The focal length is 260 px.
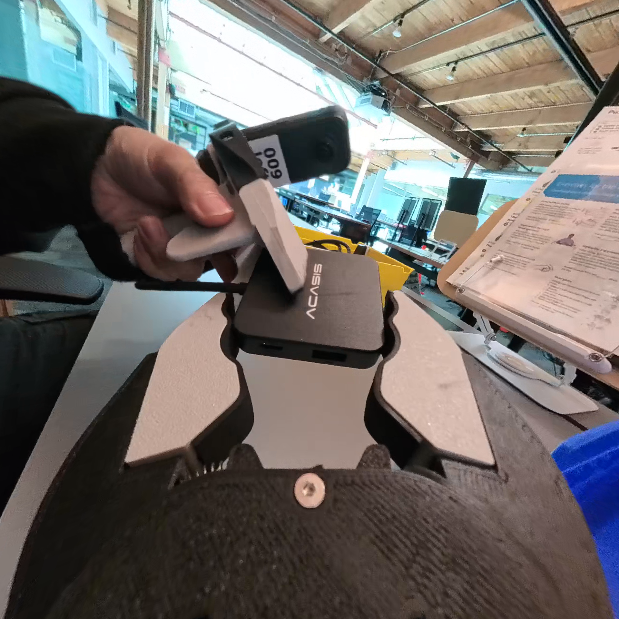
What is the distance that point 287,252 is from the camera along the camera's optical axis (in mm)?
108

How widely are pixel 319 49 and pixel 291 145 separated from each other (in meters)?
5.880

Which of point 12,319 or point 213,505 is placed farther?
point 12,319

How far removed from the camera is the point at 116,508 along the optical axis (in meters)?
0.051

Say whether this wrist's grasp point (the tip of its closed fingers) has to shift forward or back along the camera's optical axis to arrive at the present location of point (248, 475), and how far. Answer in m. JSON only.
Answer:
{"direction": "back", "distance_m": 0.093}

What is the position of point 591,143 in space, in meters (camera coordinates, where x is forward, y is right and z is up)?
(0.465, 0.506, 0.298)

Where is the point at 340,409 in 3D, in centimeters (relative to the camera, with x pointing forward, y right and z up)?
(25.9, 3.1, -10.0)

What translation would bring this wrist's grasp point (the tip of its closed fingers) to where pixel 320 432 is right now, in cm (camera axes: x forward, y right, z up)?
(8.1, 0.9, -11.5)

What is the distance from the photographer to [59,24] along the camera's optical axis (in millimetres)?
3778

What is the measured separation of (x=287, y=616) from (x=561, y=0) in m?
4.691

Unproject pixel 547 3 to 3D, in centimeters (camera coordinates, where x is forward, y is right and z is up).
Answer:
(239.8, 219.5, 282.9)

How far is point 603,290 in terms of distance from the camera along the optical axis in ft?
1.169

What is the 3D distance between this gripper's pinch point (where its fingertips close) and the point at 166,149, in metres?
0.123

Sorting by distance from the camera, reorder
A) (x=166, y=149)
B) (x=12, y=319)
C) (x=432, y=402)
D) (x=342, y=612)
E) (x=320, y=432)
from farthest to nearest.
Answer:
(x=12, y=319), (x=320, y=432), (x=166, y=149), (x=432, y=402), (x=342, y=612)

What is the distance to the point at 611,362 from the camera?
0.321 meters

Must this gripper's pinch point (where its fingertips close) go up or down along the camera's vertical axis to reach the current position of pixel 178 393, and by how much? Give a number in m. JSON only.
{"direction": "down", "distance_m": 0.032}

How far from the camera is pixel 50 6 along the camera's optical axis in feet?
11.920

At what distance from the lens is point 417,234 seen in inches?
126.09

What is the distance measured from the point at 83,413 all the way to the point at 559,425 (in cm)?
53.6

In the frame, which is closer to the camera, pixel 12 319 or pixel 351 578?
pixel 351 578

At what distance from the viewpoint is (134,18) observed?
4530 millimetres

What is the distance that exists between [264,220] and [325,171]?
12.8cm

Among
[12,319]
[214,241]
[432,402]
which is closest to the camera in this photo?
[432,402]

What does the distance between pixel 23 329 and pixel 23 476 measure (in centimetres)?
20.8

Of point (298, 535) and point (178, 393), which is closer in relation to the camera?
point (298, 535)

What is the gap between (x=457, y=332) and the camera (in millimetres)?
583

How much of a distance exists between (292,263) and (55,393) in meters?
0.276
